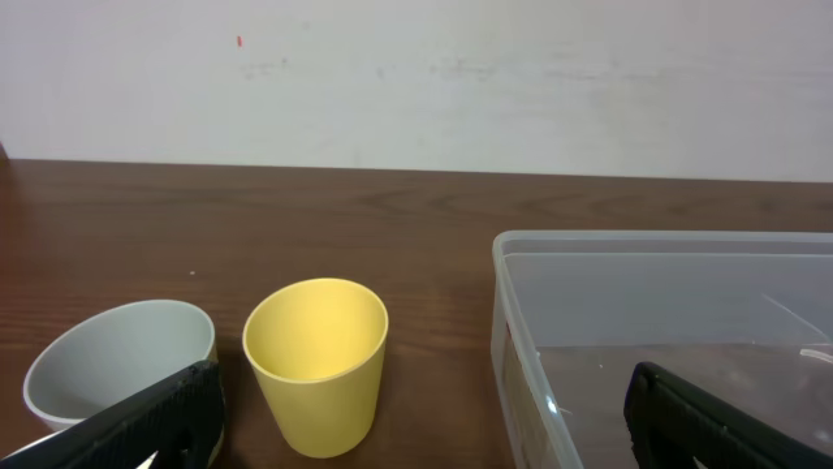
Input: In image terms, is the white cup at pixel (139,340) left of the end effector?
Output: Yes.
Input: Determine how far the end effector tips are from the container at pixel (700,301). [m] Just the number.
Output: 0.308
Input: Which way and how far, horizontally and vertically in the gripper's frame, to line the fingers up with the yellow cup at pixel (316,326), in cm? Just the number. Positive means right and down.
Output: [-6.2, 9.1]
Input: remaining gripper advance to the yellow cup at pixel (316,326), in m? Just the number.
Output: 0.136
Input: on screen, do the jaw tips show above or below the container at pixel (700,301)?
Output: Below.
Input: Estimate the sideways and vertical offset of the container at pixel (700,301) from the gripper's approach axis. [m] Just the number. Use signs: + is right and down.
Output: [0.213, 0.113]
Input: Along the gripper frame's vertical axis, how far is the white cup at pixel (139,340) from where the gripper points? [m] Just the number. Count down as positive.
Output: 0.086
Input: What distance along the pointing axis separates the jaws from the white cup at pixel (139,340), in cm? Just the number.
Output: 11.5
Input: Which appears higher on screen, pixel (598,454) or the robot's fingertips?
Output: The robot's fingertips.
